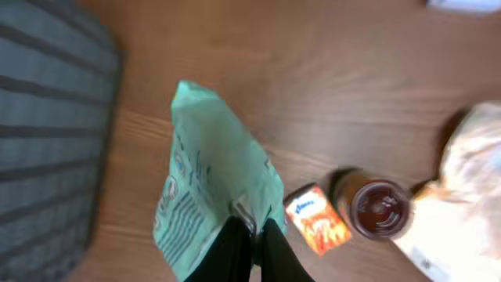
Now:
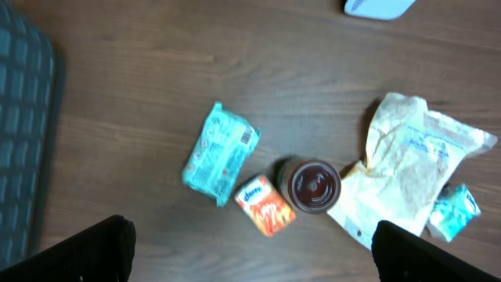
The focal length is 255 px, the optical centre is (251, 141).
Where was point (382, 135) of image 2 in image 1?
[470, 153]
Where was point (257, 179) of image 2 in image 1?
[311, 191]
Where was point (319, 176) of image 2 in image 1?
[387, 199]
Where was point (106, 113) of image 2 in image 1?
[160, 110]
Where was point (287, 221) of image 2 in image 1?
[341, 240]
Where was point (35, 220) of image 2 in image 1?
[93, 208]
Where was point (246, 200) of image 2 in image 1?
[297, 212]
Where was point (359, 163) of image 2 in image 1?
[434, 183]
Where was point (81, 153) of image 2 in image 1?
[135, 147]
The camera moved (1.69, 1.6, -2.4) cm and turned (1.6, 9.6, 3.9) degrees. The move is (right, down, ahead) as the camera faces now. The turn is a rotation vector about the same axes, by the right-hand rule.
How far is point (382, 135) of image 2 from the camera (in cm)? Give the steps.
Match in image 1: (470, 153)
Lens distortion: small
Without the rotation = (470, 153) rotated by (-1.6, -9.6, -3.9) degrees = (405, 146)
Parallax in x = 405 - 382 = 23 px
Pixels from centre = 405 - 251 = 154 px
Depth = (focal length * move right - pixels from centre * move ahead) / parallax = (255 * 1.69 - 154 * (-2.4)) / 23 = (430.95 - (-369.6)) / 23 = 800.55 / 23 = 34.8 cm
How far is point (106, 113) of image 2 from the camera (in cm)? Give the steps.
Match in image 1: (160, 110)
Lens distortion: small
Without the rotation = (160, 110) rotated by (-1.6, -9.6, -3.9) degrees = (107, 123)
Parallax in y = 123 - 113 = 10 px
Pixels from centre = 123 - 141 = -18 px
Depth = (focal length * move down - pixels from centre * move ahead) / parallax = (255 * 1.6 - (-18) * (-2.4)) / 10 = (408 - 43.2) / 10 = 364.8 / 10 = 36.5 cm
